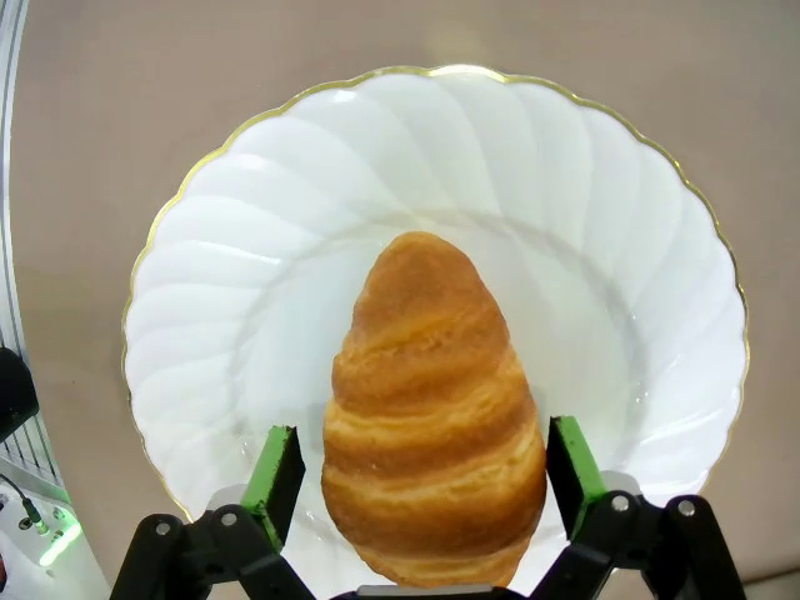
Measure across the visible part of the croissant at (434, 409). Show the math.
Real span ≈ 5.7 cm
Endpoints: (325, 409), (536, 409)
Span in pixels = 536 − 325 = 211 px
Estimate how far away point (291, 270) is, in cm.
12.9
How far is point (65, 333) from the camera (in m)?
0.154
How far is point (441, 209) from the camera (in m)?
0.119
